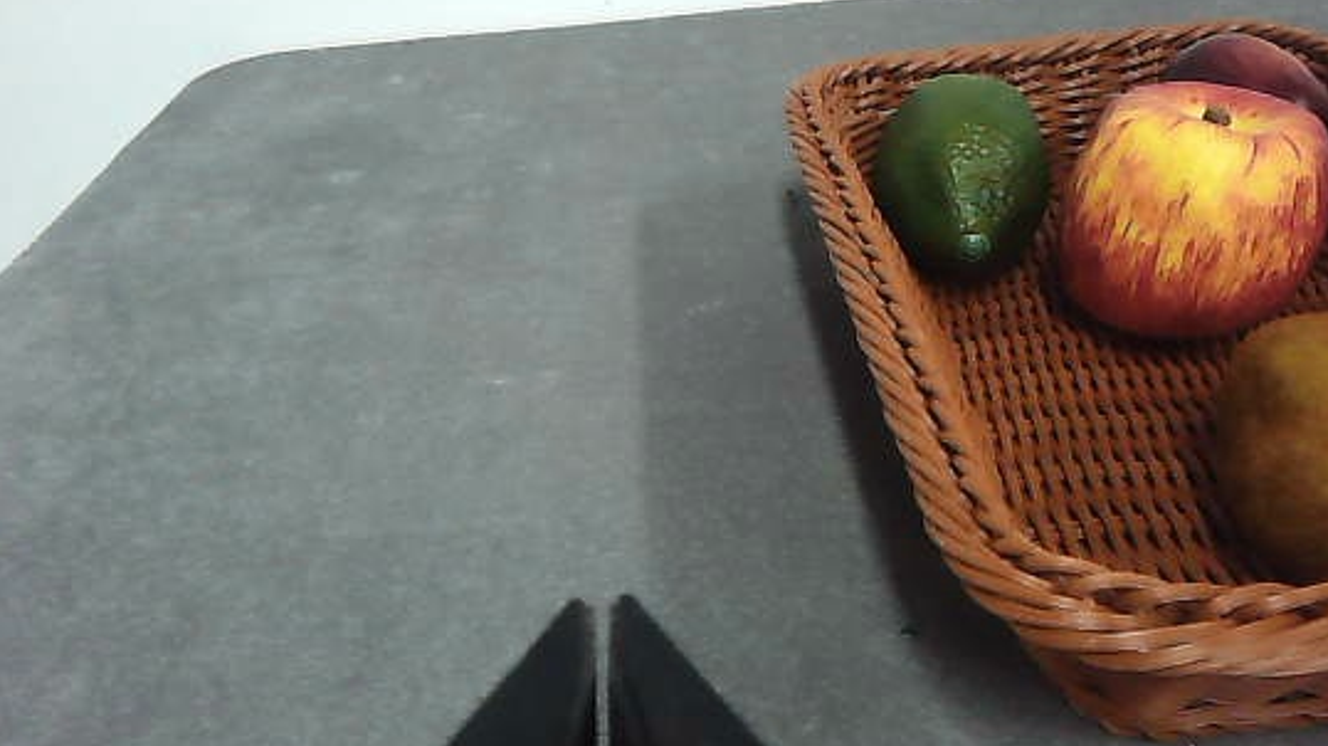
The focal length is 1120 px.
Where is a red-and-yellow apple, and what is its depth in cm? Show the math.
Position in the image: (1195, 193)
Opposite edges: (1182, 336), (1209, 86)
Size in pixels = √((1209 - 1182)² + (336 - 86)²) = 251 px
Real size ≈ 7.3 cm
Distance from the camera = focal length · real size / size in pixels = 1120 · 7.3 / 251 = 32.6 cm
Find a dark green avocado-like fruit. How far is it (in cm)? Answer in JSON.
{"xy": [961, 176], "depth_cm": 35.0}
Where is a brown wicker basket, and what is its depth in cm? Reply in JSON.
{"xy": [1055, 433], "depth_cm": 30.9}
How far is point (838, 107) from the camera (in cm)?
40.2
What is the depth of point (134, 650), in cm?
28.4
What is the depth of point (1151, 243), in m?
0.31
